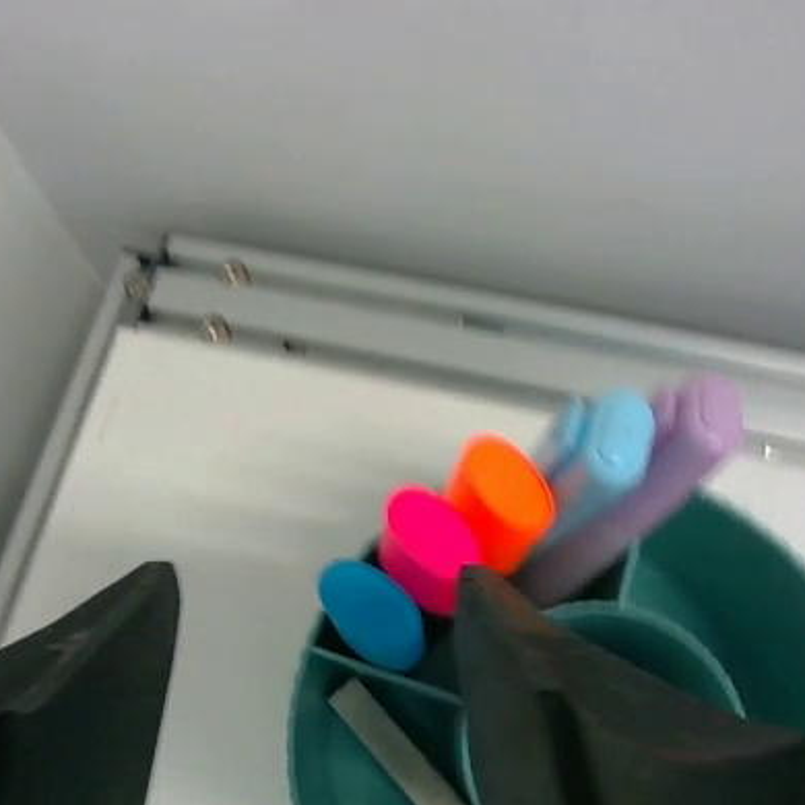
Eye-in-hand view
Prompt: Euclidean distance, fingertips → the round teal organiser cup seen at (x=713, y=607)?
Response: 14.7 cm

